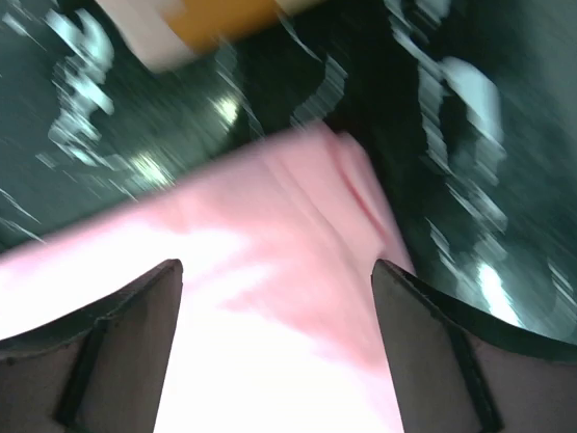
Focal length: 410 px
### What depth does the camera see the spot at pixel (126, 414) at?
Somewhere near 0.096 metres.

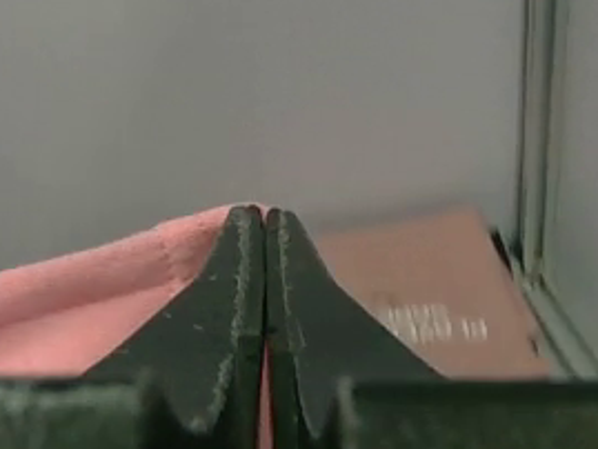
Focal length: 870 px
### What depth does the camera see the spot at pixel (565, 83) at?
Somewhere near 0.717 metres.

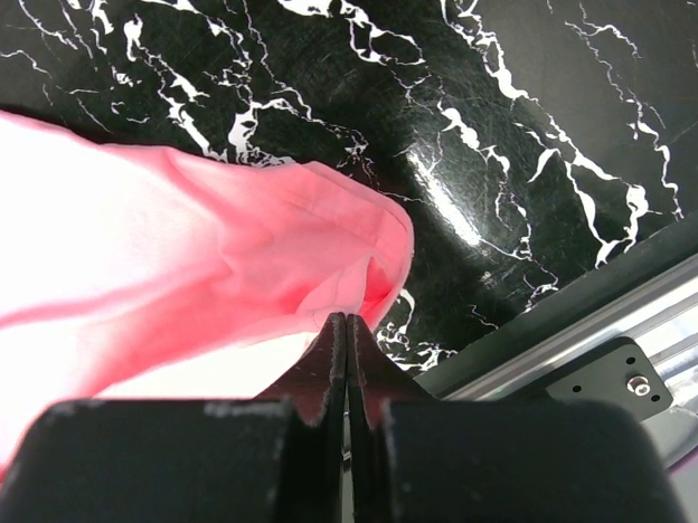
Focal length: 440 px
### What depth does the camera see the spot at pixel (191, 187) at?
Somewhere near 0.267 metres.

